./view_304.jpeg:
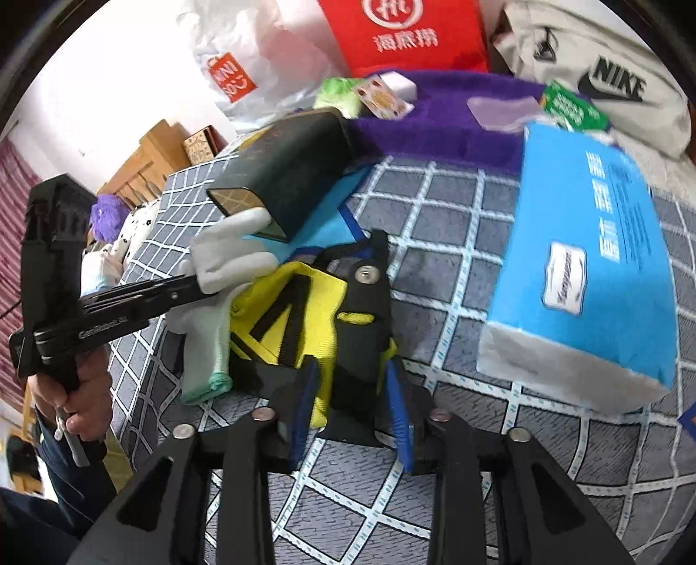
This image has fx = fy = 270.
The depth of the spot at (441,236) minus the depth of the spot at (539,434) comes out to 8 cm.
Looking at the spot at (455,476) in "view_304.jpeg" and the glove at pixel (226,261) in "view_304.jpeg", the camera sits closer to the spot at (455,476) in "view_304.jpeg".
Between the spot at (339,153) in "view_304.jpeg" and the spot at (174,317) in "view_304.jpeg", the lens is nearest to the spot at (174,317) in "view_304.jpeg".
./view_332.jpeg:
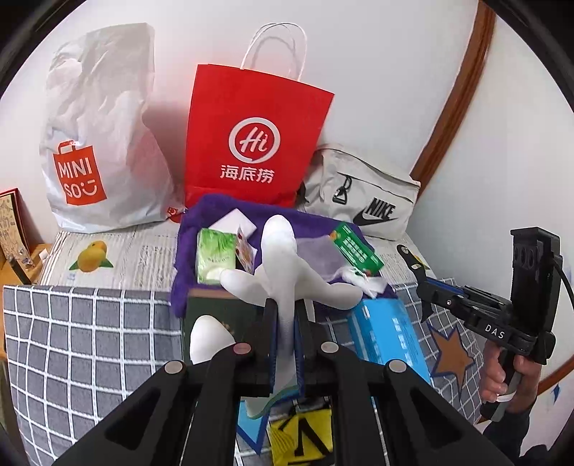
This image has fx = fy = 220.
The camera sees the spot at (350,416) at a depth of 5 cm.
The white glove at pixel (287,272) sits 11 cm from the camera.
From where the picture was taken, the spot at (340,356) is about 7 cm away.
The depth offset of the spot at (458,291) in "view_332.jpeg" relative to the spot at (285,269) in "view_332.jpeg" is 6 cm.
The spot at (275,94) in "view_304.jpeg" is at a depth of 34 cm.
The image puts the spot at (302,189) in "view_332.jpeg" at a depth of 48 cm.
